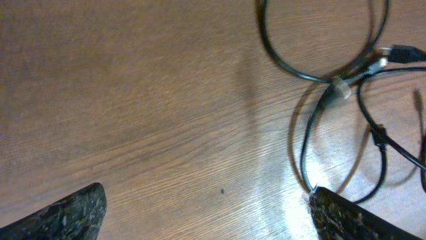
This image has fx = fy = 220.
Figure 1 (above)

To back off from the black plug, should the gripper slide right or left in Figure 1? Left.
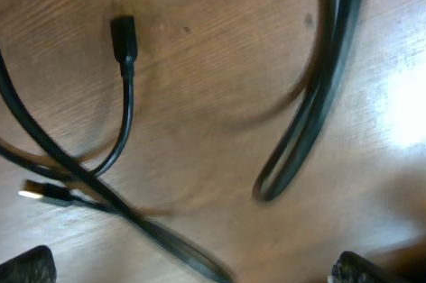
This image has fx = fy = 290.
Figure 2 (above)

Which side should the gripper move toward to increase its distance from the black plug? Right.
